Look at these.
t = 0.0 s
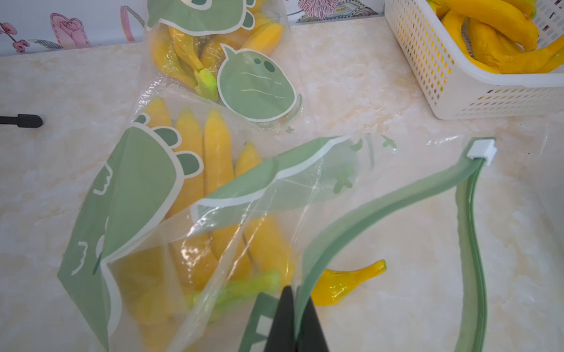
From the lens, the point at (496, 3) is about 34.6 cm away.
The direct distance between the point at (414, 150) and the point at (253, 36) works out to 28.0 cm.
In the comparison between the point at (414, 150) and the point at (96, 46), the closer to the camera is the point at (414, 150).
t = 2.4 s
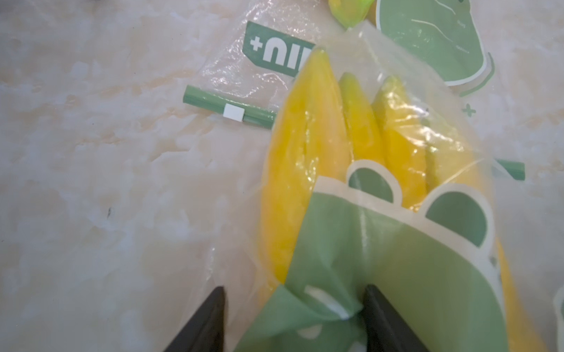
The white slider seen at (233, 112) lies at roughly 17.4 cm from the camera.
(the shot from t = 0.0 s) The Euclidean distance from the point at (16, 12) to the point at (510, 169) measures 75.5 cm.
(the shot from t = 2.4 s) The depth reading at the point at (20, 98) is 18.5 cm.
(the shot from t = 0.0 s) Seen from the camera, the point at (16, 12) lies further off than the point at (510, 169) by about 8.3 cm.
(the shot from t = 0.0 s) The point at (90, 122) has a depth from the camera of 33.3 cm.
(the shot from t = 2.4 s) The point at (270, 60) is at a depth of 16.7 cm.
